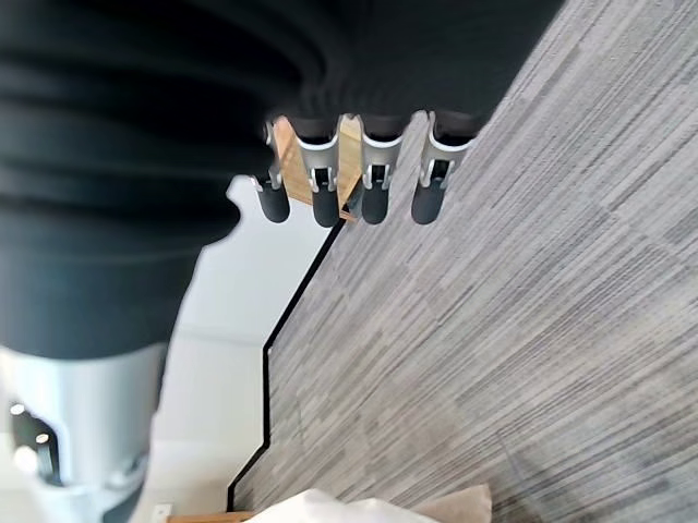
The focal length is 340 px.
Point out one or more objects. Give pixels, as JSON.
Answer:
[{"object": "duvet", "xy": [328, 506]}]

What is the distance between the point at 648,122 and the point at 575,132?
121mm

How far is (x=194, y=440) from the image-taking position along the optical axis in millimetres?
1665

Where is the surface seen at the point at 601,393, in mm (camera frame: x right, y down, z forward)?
(435, 187, 557)

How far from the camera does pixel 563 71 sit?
2.353 feet

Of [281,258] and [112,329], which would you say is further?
[281,258]

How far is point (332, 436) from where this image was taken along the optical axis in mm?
1229

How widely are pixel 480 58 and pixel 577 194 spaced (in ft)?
2.42

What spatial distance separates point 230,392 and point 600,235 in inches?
69.15

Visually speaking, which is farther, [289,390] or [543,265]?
[289,390]

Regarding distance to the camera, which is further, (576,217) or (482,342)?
(482,342)

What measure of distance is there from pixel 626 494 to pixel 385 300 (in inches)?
28.23

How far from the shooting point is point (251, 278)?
1.74 metres

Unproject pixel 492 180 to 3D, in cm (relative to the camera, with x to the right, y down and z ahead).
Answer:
(38.5, -23.6, 83.2)

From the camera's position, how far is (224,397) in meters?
1.83

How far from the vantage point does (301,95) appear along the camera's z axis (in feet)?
0.21

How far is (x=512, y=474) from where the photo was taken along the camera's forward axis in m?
0.65

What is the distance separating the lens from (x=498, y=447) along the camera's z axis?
688mm
